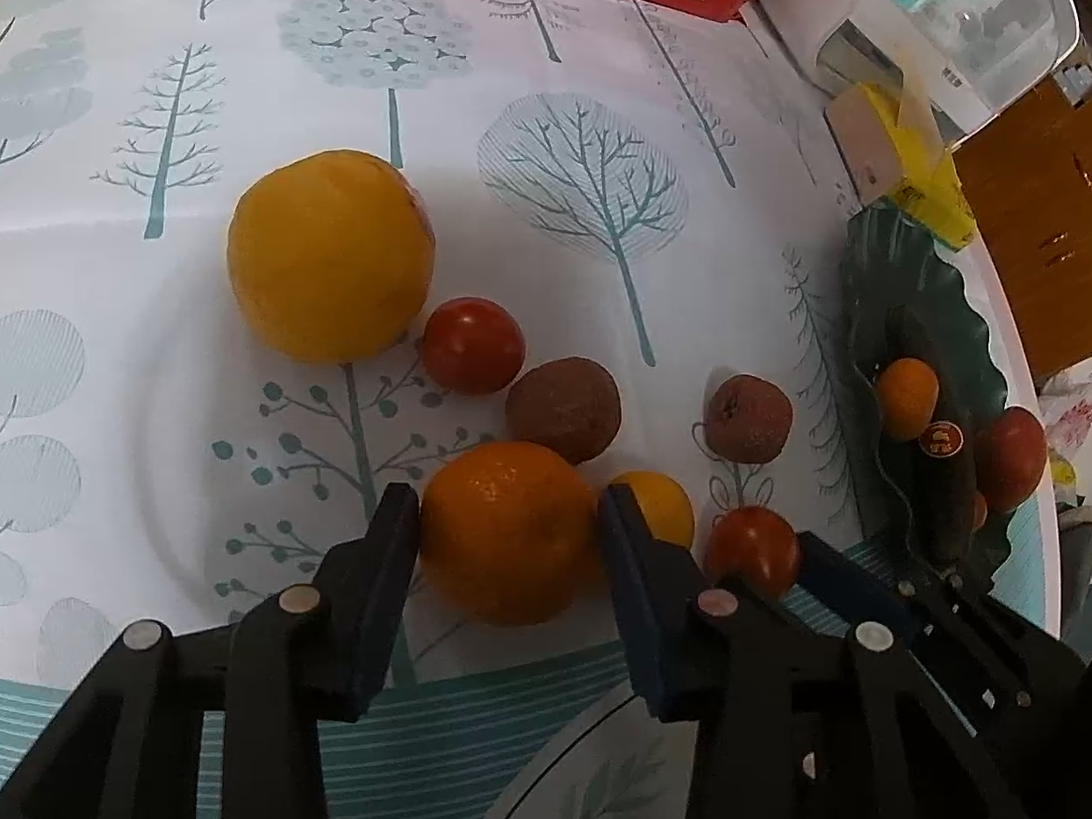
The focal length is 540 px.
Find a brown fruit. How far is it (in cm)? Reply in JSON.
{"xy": [562, 408], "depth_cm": 13.6}
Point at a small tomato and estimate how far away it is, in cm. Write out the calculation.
Position in the image: (471, 344)
Opposite edges: (419, 346), (526, 346)
Span in pixels = 526 - 419 = 107 px
Physical span: about 2.9 cm
Depth = focal length * physical span / span in pixels = 540 * 2.9 / 107 = 14.6 cm
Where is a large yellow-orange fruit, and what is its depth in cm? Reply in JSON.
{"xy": [329, 254], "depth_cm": 11.0}
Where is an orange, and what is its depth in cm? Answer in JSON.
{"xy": [507, 530], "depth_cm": 11.0}
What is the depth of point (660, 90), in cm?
25.3
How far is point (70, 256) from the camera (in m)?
0.125
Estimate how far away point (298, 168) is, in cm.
11.3
